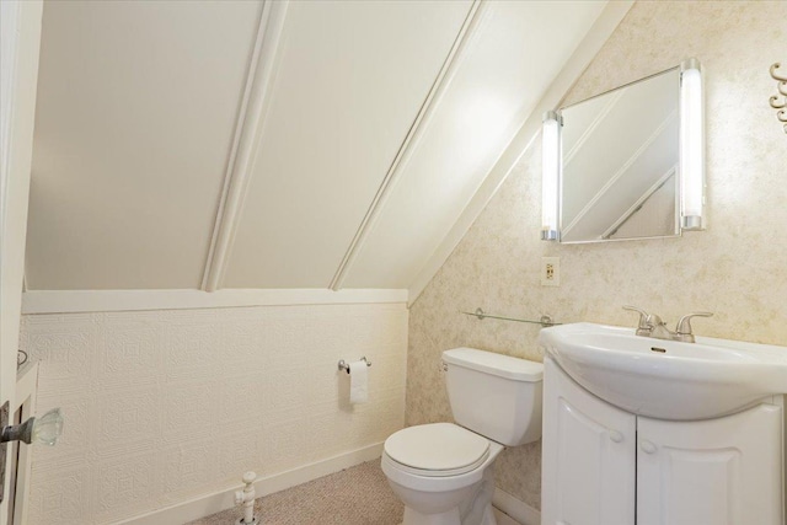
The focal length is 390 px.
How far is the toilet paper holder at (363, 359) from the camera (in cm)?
219.5
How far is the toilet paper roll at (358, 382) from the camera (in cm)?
218.6
